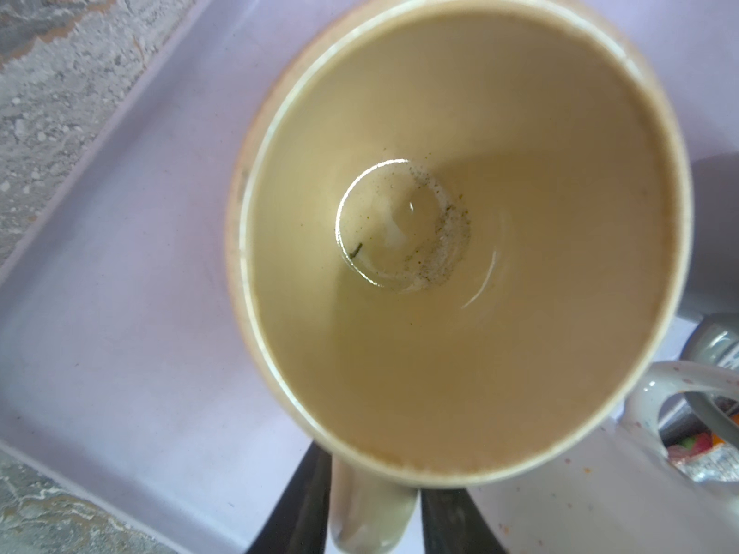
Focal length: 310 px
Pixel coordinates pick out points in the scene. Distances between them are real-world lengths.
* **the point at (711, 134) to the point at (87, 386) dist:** 0.308m
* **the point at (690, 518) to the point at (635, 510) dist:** 0.012m
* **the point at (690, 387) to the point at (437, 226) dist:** 0.107m
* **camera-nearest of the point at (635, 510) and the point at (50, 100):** the point at (635, 510)
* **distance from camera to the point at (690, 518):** 0.080m
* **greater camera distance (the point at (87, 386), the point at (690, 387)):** the point at (87, 386)
